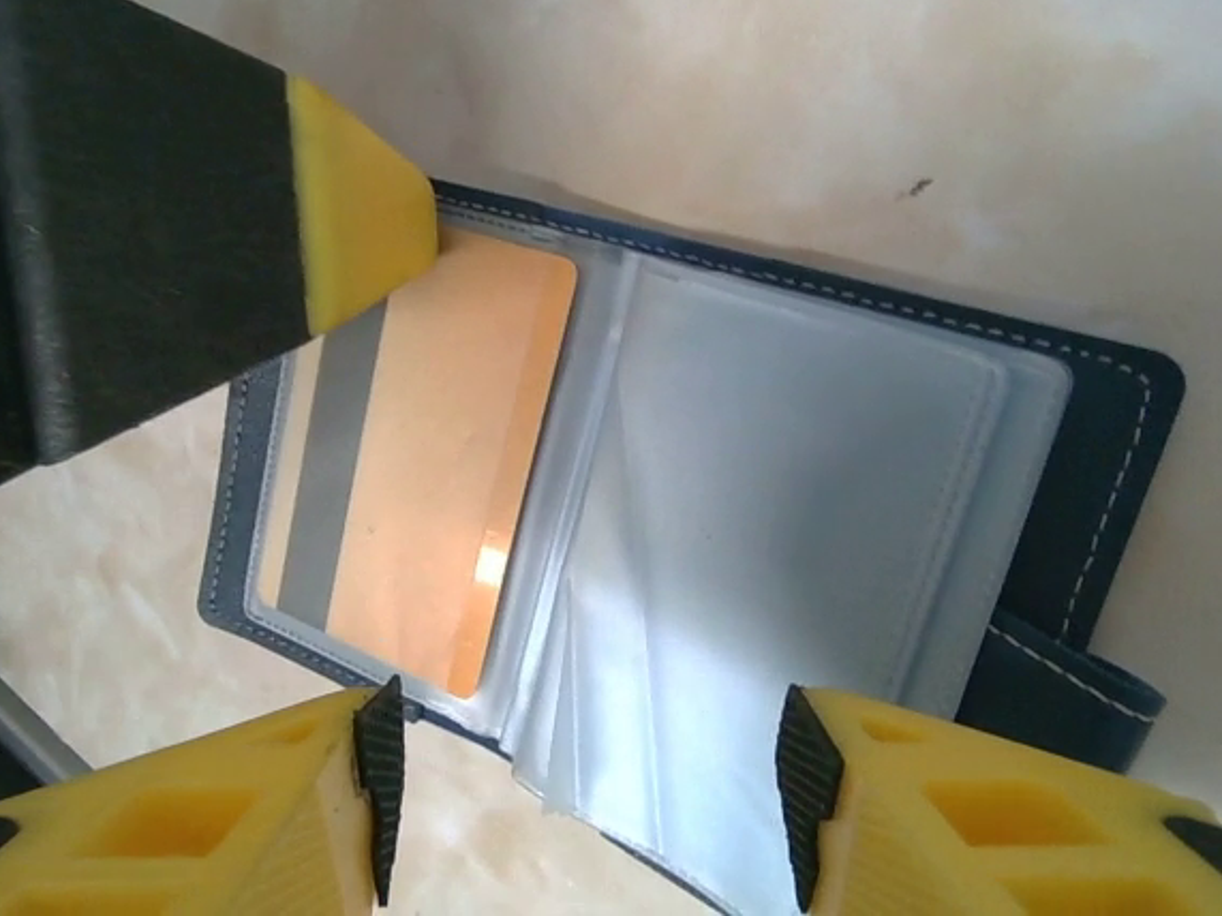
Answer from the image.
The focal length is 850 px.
Give me the range from the camera to the tan credit card located at (416,414).
15.8 centimetres
The length of the tan credit card located at (416,414) is what?
8.4 centimetres
